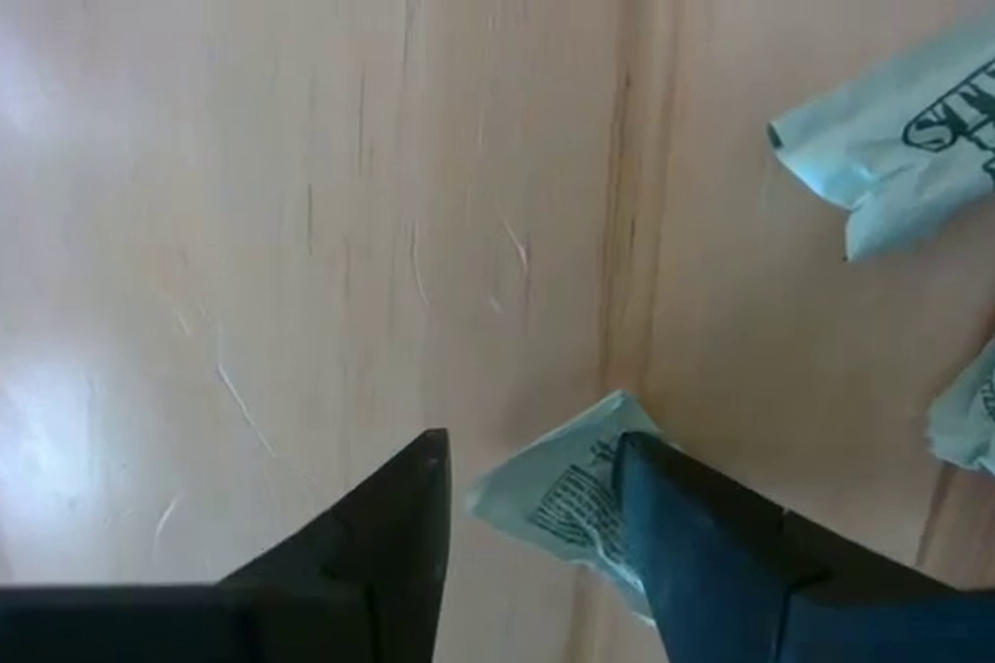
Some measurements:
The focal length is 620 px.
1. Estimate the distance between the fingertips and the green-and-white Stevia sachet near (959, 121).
The straight-line distance between the gripper tips and the green-and-white Stevia sachet near (959, 121) is 7.7 cm.
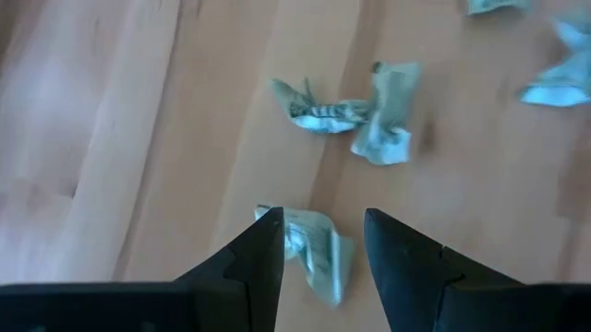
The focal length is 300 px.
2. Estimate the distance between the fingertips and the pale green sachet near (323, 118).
The straight-line distance between the gripper tips and the pale green sachet near (323, 118) is 5.2 cm.
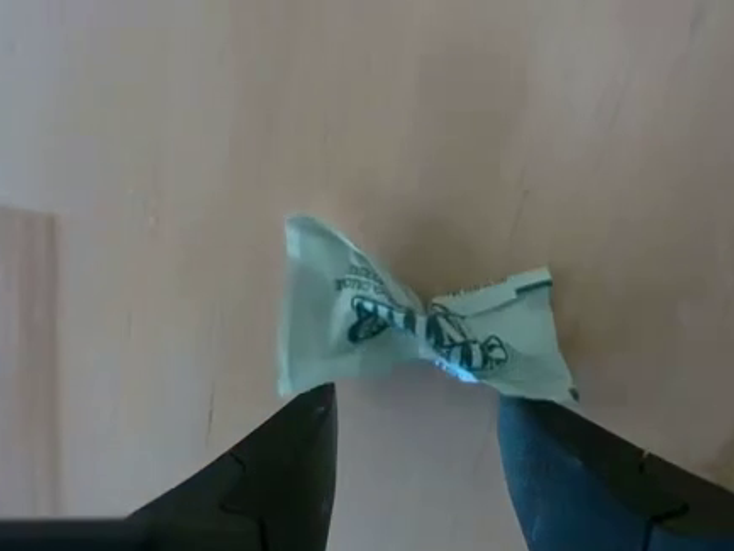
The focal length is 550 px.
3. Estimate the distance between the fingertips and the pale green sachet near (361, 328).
The straight-line distance between the gripper tips and the pale green sachet near (361, 328) is 2.1 cm.
